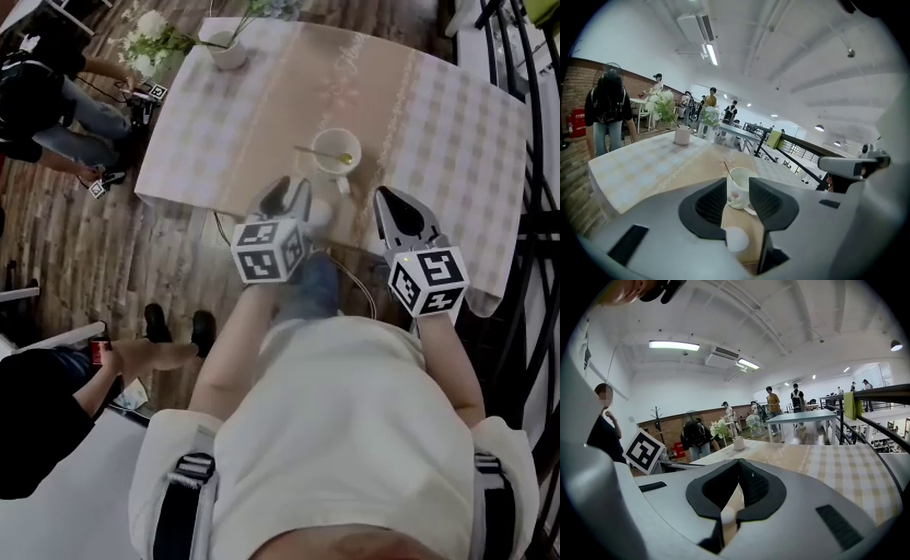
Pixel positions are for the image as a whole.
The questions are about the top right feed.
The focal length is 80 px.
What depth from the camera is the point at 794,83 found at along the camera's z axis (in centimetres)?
281.5

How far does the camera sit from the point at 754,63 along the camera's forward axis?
2569mm

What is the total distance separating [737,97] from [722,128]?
318.2 centimetres

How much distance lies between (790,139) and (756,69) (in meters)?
3.635

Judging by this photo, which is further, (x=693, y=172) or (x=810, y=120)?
(x=810, y=120)

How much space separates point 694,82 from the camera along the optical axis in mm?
3614

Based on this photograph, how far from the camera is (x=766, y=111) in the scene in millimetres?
4117

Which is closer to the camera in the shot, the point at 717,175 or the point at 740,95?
the point at 717,175

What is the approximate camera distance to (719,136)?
328.3 cm

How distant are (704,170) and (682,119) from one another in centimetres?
468.0

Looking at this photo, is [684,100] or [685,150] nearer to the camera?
[685,150]

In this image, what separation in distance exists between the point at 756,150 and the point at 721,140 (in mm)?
1689

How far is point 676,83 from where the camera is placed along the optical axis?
2.605 meters

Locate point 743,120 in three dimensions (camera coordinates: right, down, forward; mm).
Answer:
(375, -1007, 4527)

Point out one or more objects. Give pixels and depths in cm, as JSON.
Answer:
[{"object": "cup", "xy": [738, 189], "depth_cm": 17.3}]

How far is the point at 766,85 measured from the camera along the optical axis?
353.9 cm

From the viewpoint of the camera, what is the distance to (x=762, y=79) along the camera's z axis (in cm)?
344.1

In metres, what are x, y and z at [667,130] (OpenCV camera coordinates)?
(-2.116, -0.229, 2.052)
